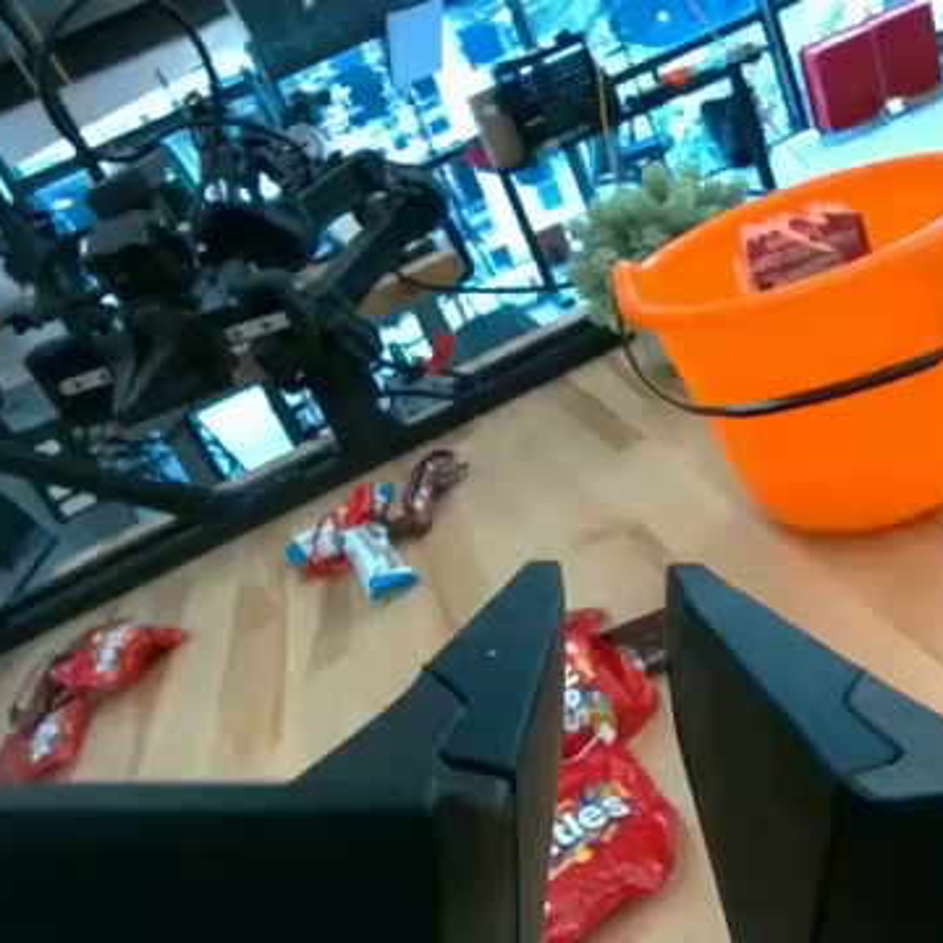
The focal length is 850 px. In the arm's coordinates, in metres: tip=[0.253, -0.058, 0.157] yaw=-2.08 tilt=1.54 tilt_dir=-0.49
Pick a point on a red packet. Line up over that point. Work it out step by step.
Red packet: at (614, 815)
Where the gripper would land: below the image
Error right in the image ≈ -0.054 m
Error up in the image ≈ 0.134 m
Image right, in the arm's axes = (cos(yaw), sin(yaw)) = (cos(-2.08), sin(-2.08)) = (-0.487, -0.873)
Image up, in the arm's axes = (-sin(yaw), cos(yaw)) = (0.873, -0.487)
Move = error right × image right + error up × image up = -0.054 × (-0.487, -0.873) + 0.134 × (0.873, -0.487) = (0.143, -0.018) m
Goal = tip + move = (0.253, -0.058) + (0.143, -0.018) = (0.396, -0.076) m
Length of the move = √(0.143² + (-0.018)²) = 0.144 m
Lined up to begin with (within 0.02 m)? 0.144 ≥ 0.02, so no
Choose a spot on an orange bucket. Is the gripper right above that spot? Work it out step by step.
Orange bucket: at (863, 459)
Where the gripper would land: below the image
Error right in the image ≈ 0.080 m
Error up in the image ≈ 0.234 m
Image right, in the arm's axes = (cos(yaw), sin(yaw)) = (cos(-2.08), sin(-2.08)) = (-0.487, -0.873)
Image up, in the arm's axes = (-sin(yaw), cos(yaw)) = (0.873, -0.487)
Move = error right × image right + error up × image up = 0.080 × (-0.487, -0.873) + 0.234 × (0.873, -0.487) = (0.165, -0.184) m
Goal = tip + move = (0.253, -0.058) + (0.165, -0.184) = (0.418, -0.242) m
Length of the move = √(0.165² + (-0.184)²) = 0.247 m
Lined up (within 0.02 m)? 0.247 ≥ 0.02, so no
